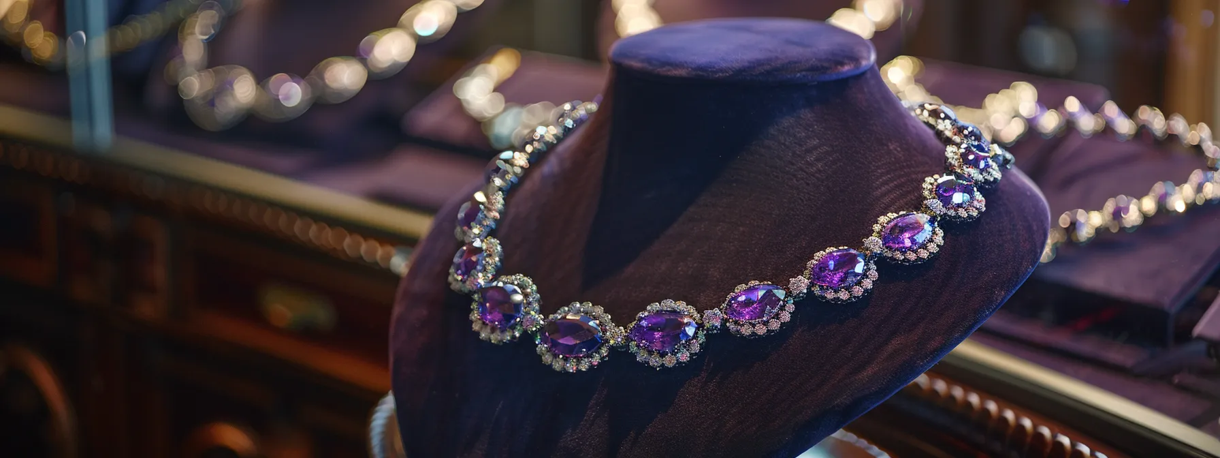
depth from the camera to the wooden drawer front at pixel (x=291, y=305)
It's 71.8 cm away.
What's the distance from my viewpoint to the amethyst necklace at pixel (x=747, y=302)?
The amethyst necklace at pixel (x=747, y=302) sits about 42.4 cm away.
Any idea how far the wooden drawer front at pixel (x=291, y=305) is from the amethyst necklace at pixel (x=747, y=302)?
They're about 34.2 cm apart.
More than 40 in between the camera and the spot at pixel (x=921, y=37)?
No
